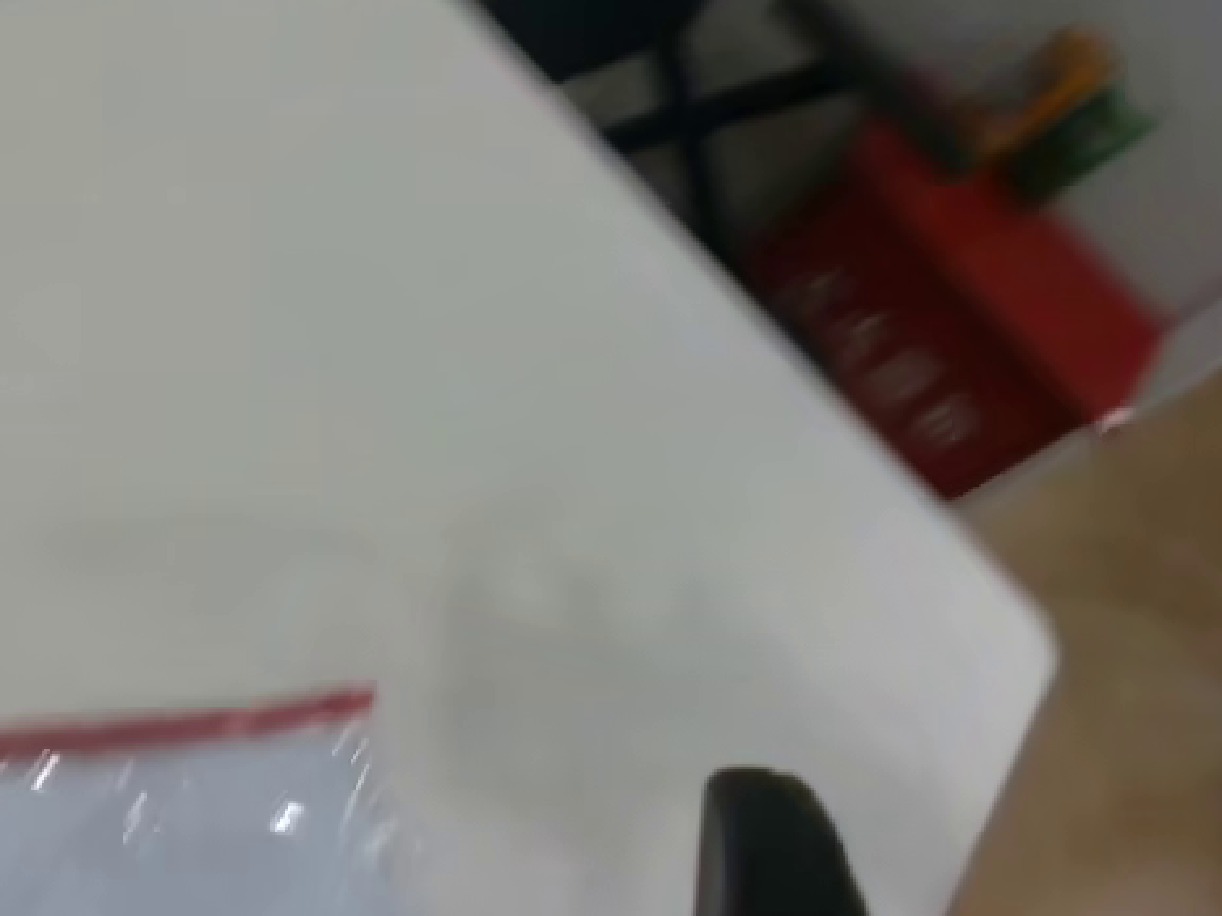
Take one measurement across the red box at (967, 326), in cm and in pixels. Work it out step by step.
True size: about 36.1 cm
Edge pixels: (828, 187), (1072, 431)
Size in the image = sqrt((1072 - 828)^2 + (431 - 187)^2) = 345 px
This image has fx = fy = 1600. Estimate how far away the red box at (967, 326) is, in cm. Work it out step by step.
Distance = focal length * true size / size in the image = 1600 * 36.1 / 345 = 167.4 cm
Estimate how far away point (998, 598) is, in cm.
91.7
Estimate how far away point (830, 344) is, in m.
1.82
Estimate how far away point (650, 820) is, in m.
0.70
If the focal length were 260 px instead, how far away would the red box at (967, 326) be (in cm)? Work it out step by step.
Distance = focal length * true size / size in the image = 260 * 36.1 / 345 = 27.2 cm
